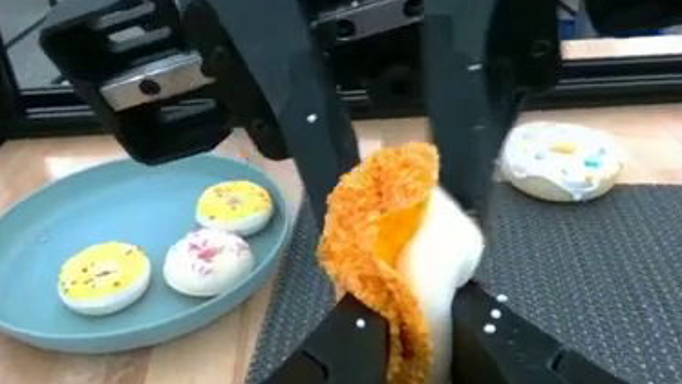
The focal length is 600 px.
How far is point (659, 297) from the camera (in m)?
0.317
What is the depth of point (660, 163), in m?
0.436
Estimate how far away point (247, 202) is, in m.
0.370
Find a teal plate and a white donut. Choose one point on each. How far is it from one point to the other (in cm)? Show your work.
Teal plate: pixel (125, 202), depth: about 40.2 cm
White donut: pixel (211, 256), depth: about 32.5 cm
Gap across the image: about 8.3 cm
Depth gap = 40.2 - 32.5 = 7.7 cm
Total distance = sqrt(gap across the image^2 + depth gap^2) = sqrt(8.3^2 + 7.7^2) = 11.3 cm
